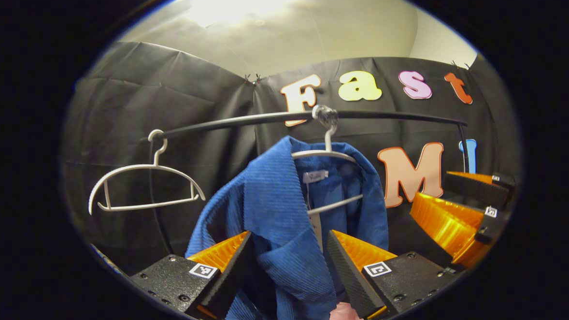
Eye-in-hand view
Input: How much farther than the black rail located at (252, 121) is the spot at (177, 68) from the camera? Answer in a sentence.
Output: The extra depth of the spot at (177, 68) over the black rail located at (252, 121) is 292mm.
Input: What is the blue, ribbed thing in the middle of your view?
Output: It is a blue corduroy garment, like a shirt or jacket.
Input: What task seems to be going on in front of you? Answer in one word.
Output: Hanging
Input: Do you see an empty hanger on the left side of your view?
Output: Yes, there is.
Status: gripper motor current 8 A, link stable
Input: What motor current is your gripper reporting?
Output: My gripper is reporting a motor current of 8 A.
